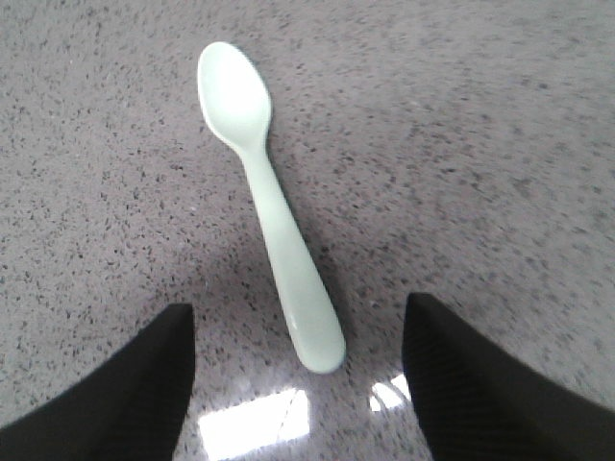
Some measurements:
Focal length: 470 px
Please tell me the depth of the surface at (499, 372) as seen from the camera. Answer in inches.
Around 3.3in.
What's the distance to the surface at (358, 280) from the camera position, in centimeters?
Around 22.3cm.
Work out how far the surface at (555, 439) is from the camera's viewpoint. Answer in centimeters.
Around 6.3cm.
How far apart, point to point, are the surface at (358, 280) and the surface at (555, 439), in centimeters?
Around 16.0cm.
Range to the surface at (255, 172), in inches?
Around 8.8in.
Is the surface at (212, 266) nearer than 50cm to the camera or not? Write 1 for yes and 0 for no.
1
